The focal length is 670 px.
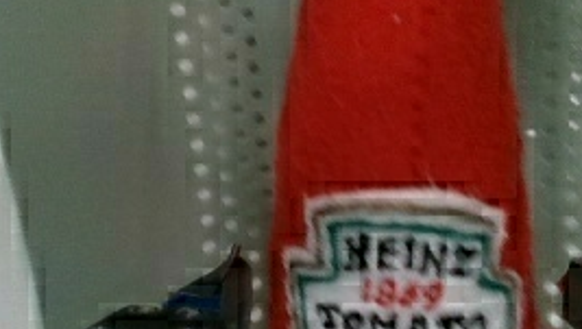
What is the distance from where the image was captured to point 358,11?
0.529ft

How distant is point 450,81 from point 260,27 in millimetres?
64

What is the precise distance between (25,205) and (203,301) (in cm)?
9.4

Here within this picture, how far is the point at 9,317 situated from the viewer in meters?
0.20

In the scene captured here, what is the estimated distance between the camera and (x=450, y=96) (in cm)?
16.1

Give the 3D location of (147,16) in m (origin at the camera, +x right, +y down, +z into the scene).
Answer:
(-0.042, -0.043, 0.196)

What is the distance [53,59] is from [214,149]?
0.05 meters

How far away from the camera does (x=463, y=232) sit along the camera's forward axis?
163mm

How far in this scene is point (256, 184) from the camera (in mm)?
204

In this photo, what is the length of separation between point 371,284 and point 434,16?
0.07m

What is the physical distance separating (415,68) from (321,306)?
0.203ft

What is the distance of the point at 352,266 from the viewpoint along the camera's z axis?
164mm

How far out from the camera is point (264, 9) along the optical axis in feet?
0.65

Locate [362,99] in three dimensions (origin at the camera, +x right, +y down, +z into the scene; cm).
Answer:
(1.7, -1.6, 16.1)

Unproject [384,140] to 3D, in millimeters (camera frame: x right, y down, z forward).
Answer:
(22, -6, 160)

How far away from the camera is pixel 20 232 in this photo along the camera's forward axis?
0.20 metres

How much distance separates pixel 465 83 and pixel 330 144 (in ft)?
0.12

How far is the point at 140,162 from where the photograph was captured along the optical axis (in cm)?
20.1
